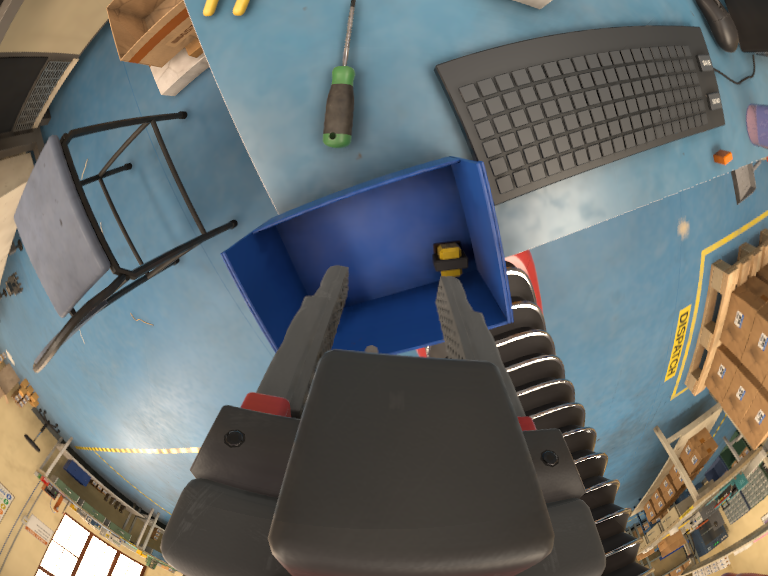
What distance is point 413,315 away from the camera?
292 millimetres

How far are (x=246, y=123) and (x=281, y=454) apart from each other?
321 mm

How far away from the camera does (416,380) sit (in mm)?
45

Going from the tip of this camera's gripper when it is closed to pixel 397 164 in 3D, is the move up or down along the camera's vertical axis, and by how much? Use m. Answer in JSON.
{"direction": "up", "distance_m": 0.120}

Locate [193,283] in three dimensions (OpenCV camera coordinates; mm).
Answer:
(-811, -19, 1136)

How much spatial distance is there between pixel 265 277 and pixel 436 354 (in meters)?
0.622

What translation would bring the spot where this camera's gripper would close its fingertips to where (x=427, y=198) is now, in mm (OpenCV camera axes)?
(39, -88, 129)

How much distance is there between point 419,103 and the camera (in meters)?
0.258

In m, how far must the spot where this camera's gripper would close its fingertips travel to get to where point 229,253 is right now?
0.140

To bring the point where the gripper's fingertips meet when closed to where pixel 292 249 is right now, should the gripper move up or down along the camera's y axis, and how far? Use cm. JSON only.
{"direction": "up", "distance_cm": 4.1}

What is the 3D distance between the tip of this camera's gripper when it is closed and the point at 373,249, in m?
0.161

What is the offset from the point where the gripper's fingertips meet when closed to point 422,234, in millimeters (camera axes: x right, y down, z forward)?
(35, -54, 146)

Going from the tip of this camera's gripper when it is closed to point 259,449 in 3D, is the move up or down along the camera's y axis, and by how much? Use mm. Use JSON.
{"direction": "down", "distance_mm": 34}

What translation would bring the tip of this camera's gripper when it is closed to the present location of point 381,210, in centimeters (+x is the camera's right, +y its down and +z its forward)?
(-0.8, -7.7, 13.6)

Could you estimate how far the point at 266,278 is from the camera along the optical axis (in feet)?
0.883

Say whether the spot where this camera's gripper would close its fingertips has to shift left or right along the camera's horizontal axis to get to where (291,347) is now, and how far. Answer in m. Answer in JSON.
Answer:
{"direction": "left", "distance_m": 0.036}

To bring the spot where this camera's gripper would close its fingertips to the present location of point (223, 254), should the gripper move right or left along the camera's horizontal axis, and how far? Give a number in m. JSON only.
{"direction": "left", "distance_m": 0.130}

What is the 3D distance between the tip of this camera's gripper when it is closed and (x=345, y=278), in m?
0.029

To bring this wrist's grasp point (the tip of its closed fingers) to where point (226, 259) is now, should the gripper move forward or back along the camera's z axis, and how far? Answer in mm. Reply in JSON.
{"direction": "forward", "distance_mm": 49}

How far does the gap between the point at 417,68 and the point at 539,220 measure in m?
0.205
